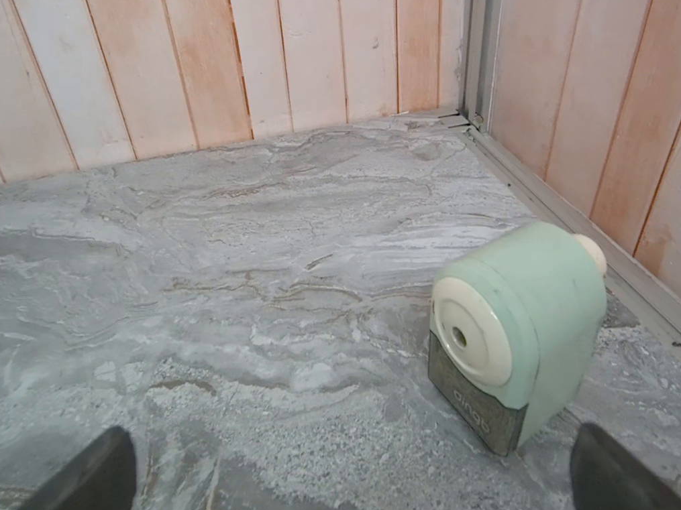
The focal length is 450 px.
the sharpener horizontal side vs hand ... Right.
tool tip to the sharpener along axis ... 2.9 inches.
